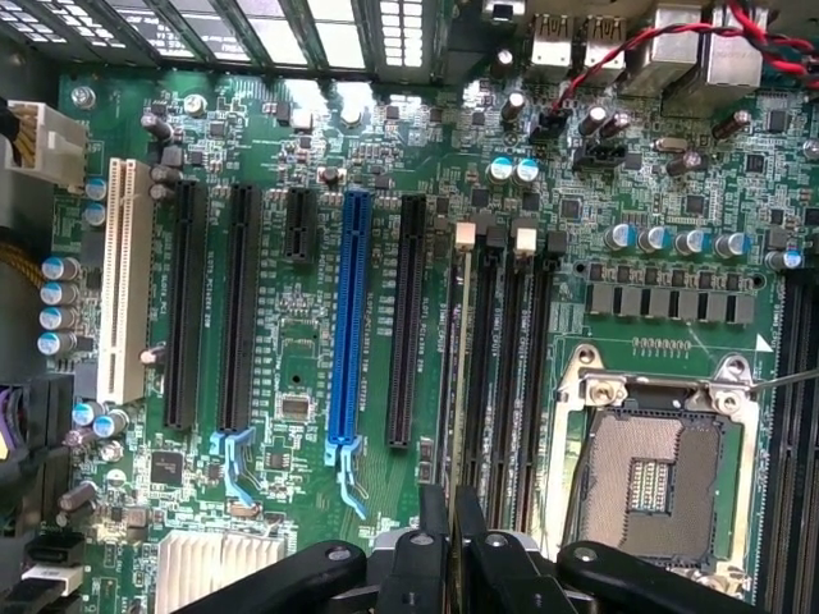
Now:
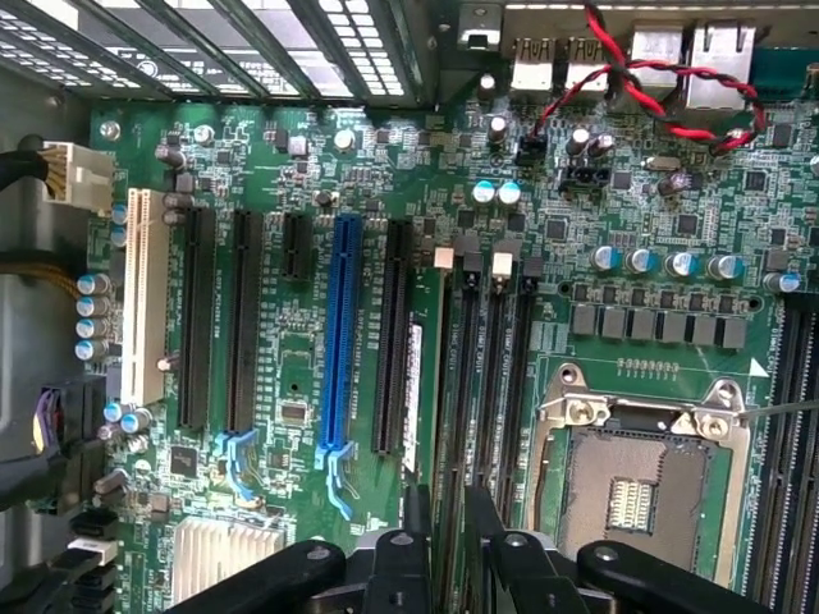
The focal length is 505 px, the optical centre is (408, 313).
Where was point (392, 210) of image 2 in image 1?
[403, 188]
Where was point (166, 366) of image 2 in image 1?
[151, 358]
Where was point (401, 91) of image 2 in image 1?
[419, 62]
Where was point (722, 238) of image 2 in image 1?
[727, 218]
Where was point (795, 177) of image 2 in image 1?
[789, 160]
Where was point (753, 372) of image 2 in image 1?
[759, 348]
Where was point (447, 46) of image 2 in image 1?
[462, 21]
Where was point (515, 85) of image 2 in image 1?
[534, 60]
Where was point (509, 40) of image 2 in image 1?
[530, 15]
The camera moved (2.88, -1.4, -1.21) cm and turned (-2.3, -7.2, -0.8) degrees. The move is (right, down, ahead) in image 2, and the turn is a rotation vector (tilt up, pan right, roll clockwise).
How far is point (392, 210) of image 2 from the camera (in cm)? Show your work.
In image 1: (403, 188)
Lens distortion: small
With the camera's turn undone = (403, 188) rotated by (2.3, 7.2, 0.8) degrees = (469, 166)
Shift in x = 469 − 392 = 77 px
Pixels from centre = 469 − 408 = 61 px
Depth = (focal length × move right − pixels from centre × move ahead) / shift = (505 × 2.88 − 61 × (-1.21)) / 77 = (1454.4 − (-73.81)) / 77 = 1528.21 / 77 = 19.8 cm
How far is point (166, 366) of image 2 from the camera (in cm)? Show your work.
In image 1: (151, 358)
Lens distortion: small
With the camera's turn undone = (151, 358) rotated by (2.3, 7.2, 0.8) degrees = (227, 333)
Shift in x = 227 − 166 = 61 px
Pixels from centre = 227 − 408 = -181 px
Depth = (focal length × move right − pixels from centre × move ahead) / shift = (505 × 2.88 − (-181) × (-1.21)) / 61 = (1454.4 − 219.01) / 61 = 1235.39 / 61 = 20.3 cm
